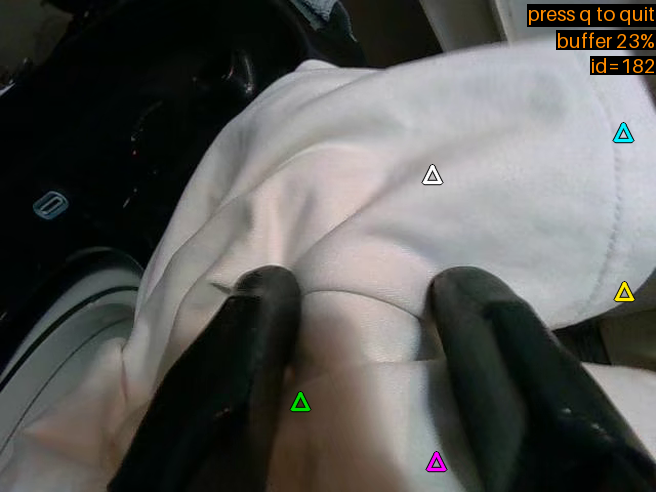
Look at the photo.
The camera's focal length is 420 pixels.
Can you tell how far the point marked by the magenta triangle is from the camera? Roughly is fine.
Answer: 3 in
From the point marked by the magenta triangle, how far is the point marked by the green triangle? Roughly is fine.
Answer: 1 in
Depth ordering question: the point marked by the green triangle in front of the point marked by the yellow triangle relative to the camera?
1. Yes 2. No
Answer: 1
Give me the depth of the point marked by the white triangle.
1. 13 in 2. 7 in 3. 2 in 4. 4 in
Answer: 4
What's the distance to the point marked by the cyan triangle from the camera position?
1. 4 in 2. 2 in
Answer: 1
